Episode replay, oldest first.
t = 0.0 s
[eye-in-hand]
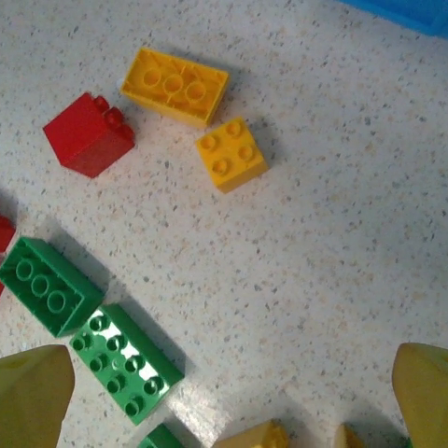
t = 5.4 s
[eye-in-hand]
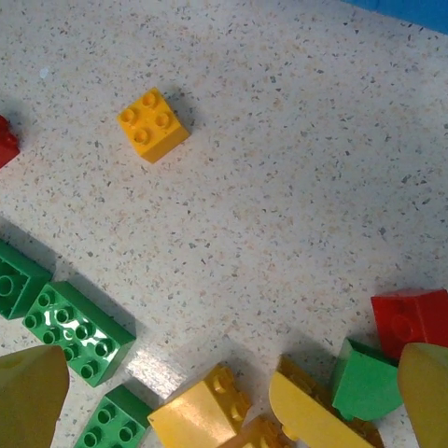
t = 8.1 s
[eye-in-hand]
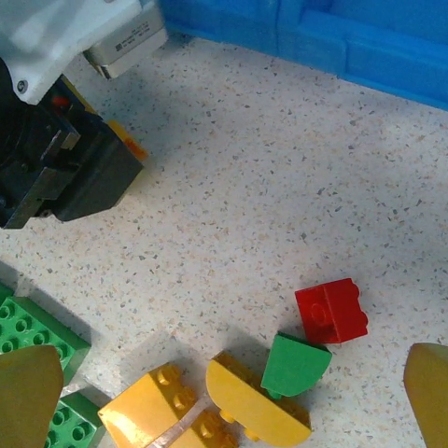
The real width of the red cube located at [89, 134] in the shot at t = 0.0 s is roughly 4.8 cm.
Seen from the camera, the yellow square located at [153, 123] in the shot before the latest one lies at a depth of 21.8 cm.
